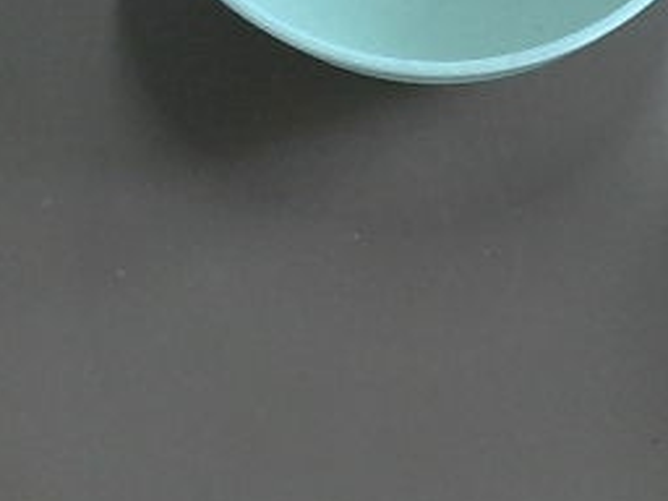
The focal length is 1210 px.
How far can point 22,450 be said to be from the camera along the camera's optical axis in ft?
0.969

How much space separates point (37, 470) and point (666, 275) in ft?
0.510

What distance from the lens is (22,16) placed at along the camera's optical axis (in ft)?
1.016

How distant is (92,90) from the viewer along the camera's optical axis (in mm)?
305

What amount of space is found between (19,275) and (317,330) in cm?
7.1

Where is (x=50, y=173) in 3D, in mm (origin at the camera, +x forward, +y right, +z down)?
(304, -67, -18)

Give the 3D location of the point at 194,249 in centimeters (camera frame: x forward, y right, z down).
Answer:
(29.8, -3.3, 0.0)

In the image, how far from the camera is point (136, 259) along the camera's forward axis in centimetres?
29.9

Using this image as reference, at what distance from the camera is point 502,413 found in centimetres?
28.5

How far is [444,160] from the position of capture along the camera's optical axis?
0.294 m

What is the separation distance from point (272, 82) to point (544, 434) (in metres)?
0.108

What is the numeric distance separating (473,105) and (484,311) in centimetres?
5.1

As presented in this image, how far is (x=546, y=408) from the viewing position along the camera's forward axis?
28.4cm

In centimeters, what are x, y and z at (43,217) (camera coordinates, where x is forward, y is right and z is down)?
(30.2, -6.8, -0.8)

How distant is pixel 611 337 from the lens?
0.932 ft

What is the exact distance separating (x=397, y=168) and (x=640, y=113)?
6.1cm

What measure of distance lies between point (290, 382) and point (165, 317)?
0.110ft

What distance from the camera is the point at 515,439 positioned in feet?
0.929
